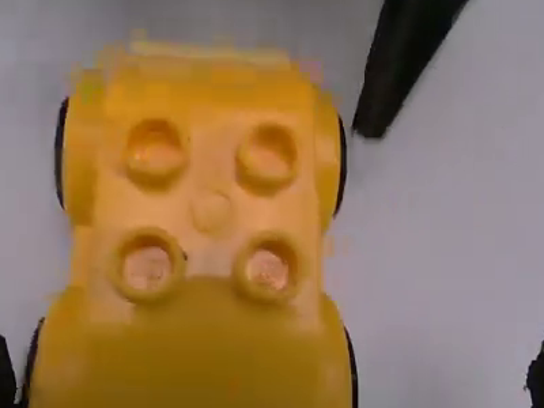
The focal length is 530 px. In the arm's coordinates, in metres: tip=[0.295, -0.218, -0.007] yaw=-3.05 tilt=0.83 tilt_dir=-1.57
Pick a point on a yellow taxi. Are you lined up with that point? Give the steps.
Yellow taxi: pixel (207, 252)
Spot straight below the gripper: (270, 367)
Offset right in the picture ≈ -0.012 m
Offset up in the picture ≈ 0.016 m
Picture right, in the arm's axes = (cos(yaw), sin(yaw)) = (cos(-3.05), sin(-3.05)) = (-0.996, -0.091)
Picture up, in the arm's axes = (-sin(yaw), cos(yaw)) = (0.091, -0.996)
Move = offset right × picture right + offset up × picture up = -0.012 × (-0.996, -0.091) + 0.016 × (0.091, -0.996) = (0.013, -0.015) m
Goal = tip + move = (0.295, -0.218) + (0.013, -0.015) = (0.308, -0.233) m
Length of the move = √(0.013² + (-0.015)²) = 0.01985 m
Lined up (within 0.02 m)? 0.01985 < 0.02, so yes
